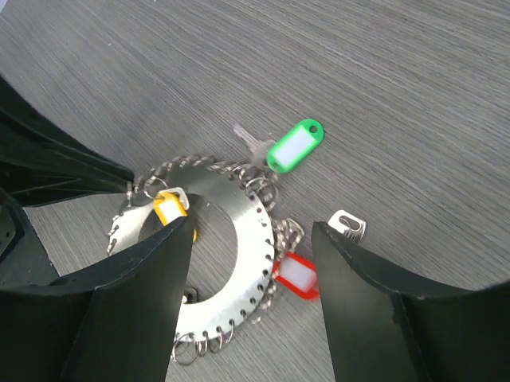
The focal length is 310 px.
is the yellow-tagged key located at (169, 208) left or right of the green-tagged key located at (305, 135) in this picture?
Answer: left
To end up at the yellow-tagged key located at (169, 208), should the silver key located at (259, 147) be nudged left or right?
Answer: left
Answer up or down. In the frame, which way is the green-tagged key located at (305, 135) from the yellow-tagged key located at (169, 208)?
Answer: up
To be placed on the silver key located at (259, 147), does the yellow-tagged key located at (169, 208) have to go down or up in the frame?
Answer: up
